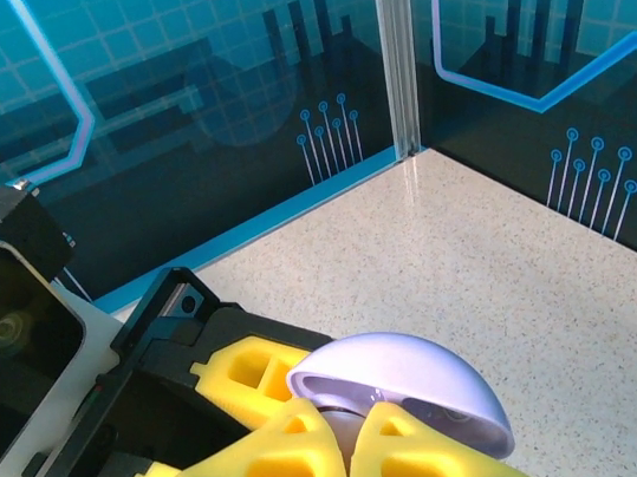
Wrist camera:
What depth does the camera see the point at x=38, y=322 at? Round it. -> 11 centimetres
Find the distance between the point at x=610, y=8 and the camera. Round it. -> 49 centimetres
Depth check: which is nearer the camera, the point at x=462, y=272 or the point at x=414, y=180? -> the point at x=462, y=272
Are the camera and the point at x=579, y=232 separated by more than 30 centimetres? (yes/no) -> yes
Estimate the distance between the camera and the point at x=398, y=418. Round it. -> 8 centimetres
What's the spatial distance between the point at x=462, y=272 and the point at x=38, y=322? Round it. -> 58 centimetres
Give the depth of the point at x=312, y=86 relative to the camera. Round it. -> 78 centimetres
